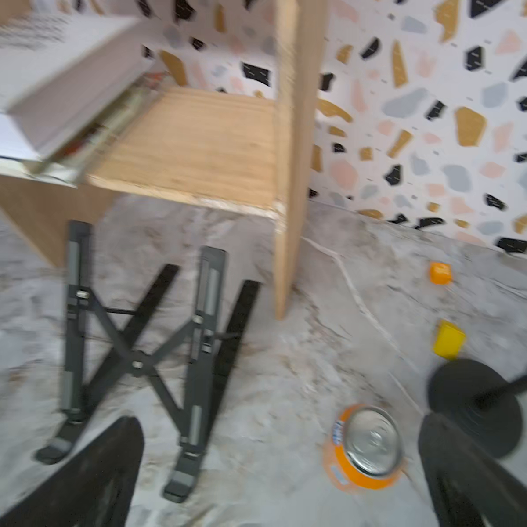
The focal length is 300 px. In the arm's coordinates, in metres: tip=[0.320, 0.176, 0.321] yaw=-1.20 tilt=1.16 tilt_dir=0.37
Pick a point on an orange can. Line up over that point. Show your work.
Orange can: at (366, 445)
Going straight down, the gripper lands at: (283, 500)
Error right in the picture: about 0.073 m
Error up in the picture: about 0.031 m
Picture right, in the arm's axes = (cos(yaw), sin(yaw)) = (cos(-1.20), sin(-1.20)) = (0.362, -0.932)
Picture up, in the arm's axes = (-sin(yaw), cos(yaw)) = (0.932, 0.362)
Move = error right * picture right + error up * picture up = 0.073 * (0.362, -0.932) + 0.031 * (0.932, 0.362) = (0.055, -0.057) m
Goal = tip + move = (0.320, 0.176) + (0.055, -0.057) = (0.375, 0.119) m
Length of the move = sqrt(0.055^2 + (-0.057)^2) = 0.079 m
Already lined up (within 0.02 m)? 0.079 >= 0.02, so no
